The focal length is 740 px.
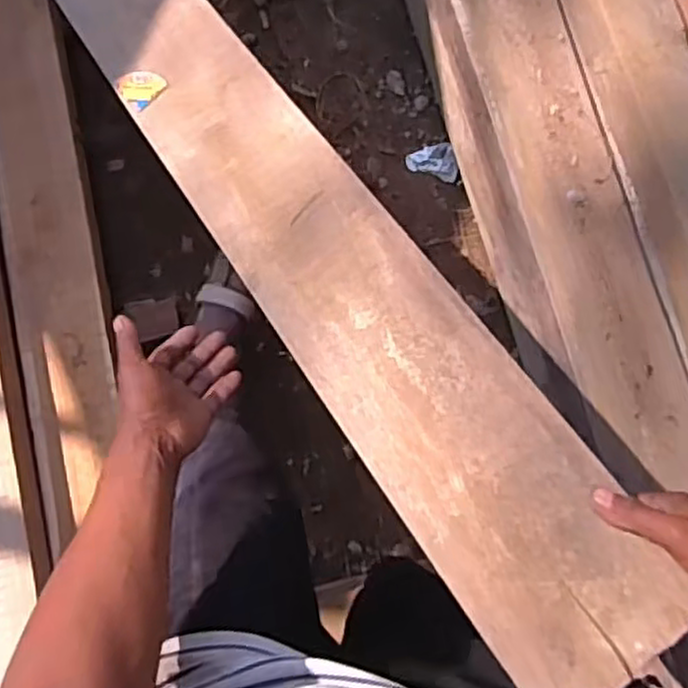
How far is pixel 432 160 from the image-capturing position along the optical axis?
1342 millimetres

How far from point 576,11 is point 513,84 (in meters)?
0.131

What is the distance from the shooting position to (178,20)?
824 mm

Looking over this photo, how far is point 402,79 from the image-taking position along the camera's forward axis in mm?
1348

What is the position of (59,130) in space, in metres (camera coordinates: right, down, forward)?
(-0.491, -0.372, 1.218)

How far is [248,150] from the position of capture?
0.746 m

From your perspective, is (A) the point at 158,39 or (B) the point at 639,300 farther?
(B) the point at 639,300

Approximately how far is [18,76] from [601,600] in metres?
1.175

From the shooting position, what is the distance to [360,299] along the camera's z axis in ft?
2.210

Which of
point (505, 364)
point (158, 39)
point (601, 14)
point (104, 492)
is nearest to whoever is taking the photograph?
point (104, 492)

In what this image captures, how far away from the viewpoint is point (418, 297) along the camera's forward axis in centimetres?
66.1

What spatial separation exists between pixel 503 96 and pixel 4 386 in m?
0.874

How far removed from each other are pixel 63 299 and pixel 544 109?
0.822 metres

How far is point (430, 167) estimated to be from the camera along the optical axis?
4.416 feet

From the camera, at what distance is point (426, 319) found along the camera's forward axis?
65.3cm

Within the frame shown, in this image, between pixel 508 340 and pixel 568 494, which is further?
pixel 508 340

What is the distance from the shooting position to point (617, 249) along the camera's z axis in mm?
994

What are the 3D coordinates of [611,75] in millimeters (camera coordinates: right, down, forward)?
(353, -358, 945)

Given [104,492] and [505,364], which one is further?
[505,364]

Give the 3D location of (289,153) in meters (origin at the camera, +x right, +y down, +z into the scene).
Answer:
(-0.056, -0.198, 0.735)

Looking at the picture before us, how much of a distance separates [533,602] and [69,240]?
0.968m

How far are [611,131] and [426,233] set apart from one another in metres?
0.410

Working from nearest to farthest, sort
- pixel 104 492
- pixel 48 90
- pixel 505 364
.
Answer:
pixel 104 492, pixel 505 364, pixel 48 90
